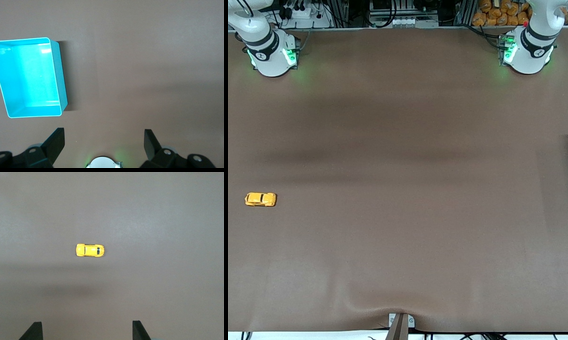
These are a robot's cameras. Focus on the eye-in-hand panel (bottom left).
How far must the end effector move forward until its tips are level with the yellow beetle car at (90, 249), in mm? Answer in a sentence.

Along the tool axis, the yellow beetle car at (90, 249) sits beyond the tool tip by 405 mm.

